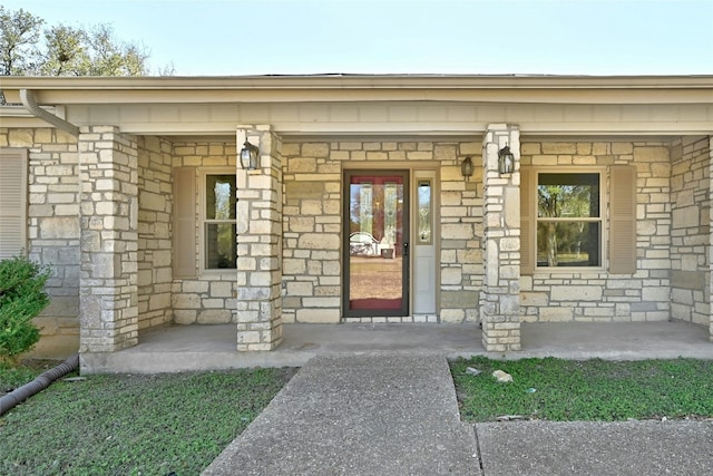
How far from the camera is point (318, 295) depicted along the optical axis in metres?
5.44

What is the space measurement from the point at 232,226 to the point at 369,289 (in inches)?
82.3

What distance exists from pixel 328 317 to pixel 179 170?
283cm

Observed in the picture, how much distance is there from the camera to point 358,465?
2170mm

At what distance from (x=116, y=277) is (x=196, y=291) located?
1408 mm

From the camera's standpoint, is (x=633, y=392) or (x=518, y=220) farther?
(x=518, y=220)

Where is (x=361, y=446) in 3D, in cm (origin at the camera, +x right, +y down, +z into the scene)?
(3, 122, 236)

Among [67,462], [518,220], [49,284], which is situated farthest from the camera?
[49,284]

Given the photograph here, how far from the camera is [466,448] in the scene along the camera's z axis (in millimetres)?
2314

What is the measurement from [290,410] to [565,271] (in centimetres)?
428

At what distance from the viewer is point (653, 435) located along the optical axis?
250cm

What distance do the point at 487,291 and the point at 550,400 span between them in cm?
123

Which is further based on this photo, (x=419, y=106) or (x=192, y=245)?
(x=192, y=245)

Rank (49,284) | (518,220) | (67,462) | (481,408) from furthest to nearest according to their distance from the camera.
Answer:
(49,284)
(518,220)
(481,408)
(67,462)

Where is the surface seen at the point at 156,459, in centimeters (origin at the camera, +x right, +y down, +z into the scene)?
(-122, 135, 245)

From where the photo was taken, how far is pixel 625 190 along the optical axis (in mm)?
5348

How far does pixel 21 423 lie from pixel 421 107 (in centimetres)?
434

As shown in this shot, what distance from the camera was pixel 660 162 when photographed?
539 cm

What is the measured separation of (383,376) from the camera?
347cm

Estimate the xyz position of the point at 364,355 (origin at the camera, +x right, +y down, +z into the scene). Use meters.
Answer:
(0.09, 1.19, 4.09)

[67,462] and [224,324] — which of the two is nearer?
[67,462]

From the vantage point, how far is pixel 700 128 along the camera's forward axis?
4094 mm

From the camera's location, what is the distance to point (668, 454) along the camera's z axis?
2.28m
